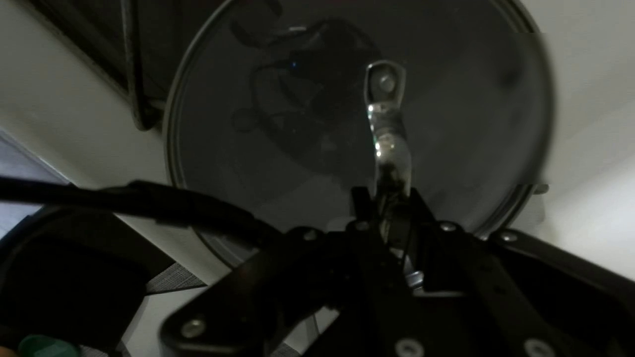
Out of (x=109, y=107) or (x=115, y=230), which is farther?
(x=115, y=230)

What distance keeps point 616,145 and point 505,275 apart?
0.312 m

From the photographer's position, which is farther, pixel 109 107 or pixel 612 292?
pixel 109 107

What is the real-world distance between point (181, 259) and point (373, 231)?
238mm

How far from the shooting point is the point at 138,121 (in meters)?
0.227

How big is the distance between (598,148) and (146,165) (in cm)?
37.4

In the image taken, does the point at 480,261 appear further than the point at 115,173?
No

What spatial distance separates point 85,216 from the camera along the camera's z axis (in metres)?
0.494

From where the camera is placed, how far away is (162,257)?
538 millimetres

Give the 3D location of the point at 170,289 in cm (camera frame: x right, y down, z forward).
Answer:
(-23.0, 16.9, 56.3)

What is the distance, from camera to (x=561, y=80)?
11.06 inches

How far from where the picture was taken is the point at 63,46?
0.230 metres

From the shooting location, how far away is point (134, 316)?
0.576 metres

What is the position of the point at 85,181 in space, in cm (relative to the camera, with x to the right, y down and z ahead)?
(-17.0, 0.1, 26.5)

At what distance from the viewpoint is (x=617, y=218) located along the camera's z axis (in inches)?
14.10

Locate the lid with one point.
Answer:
(307, 153)

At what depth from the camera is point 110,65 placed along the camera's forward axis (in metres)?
0.244

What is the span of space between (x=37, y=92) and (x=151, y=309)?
0.438 metres
